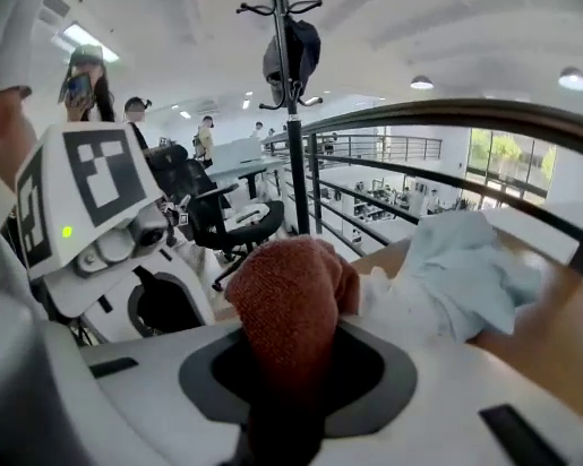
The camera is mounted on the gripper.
For this image, determine the depth of the spot at (281, 70). Give it in metres. Reply in plain English.
Looking through the camera, the spot at (281, 70) is about 0.432 m away.
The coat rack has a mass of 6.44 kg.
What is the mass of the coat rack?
6.44 kg
How far is the spot at (343, 241) from me, looking through this camera? Give it in metres. Reply in plain English.
Relative to the camera, the spot at (343, 241) sits at a depth of 1.180 m.
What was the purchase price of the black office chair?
The photo cannot show that.
The coat rack at (289, 94) and the spot at (269, 250): distance? Give it in metres. Reply in plain English.
The coat rack at (289, 94) and the spot at (269, 250) sit about 0.590 m from each other.
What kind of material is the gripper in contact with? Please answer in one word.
Fabric
What's the z-distance of the coat rack at (289, 94) from the camera? Give it in metres. Reply in plain English.
Seen from the camera, the coat rack at (289, 94) lies at a depth of 0.457 m.
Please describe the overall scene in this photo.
The photo shows a bright, open indoor space on an upper level, with a dark railing overlooking a lower floor. Cloths lie in the foreground near robotic equipment bearing black-and-white markers, while an office chair and a coat rack stand behind. Several people are visible in the background, and large windows can be seen on the right.
